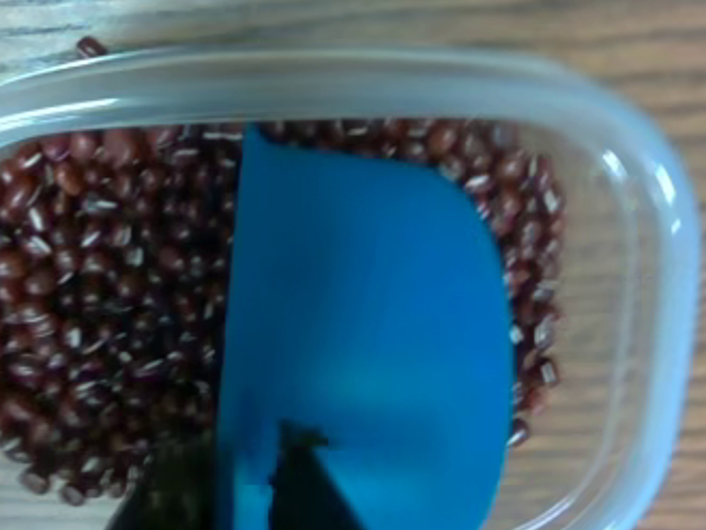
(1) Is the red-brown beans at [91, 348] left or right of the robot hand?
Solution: left
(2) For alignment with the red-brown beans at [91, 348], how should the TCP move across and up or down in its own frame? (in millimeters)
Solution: 37 millimeters to the left, then 21 millimeters down
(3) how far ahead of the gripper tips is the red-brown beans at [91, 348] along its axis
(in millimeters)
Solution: 57 millimeters
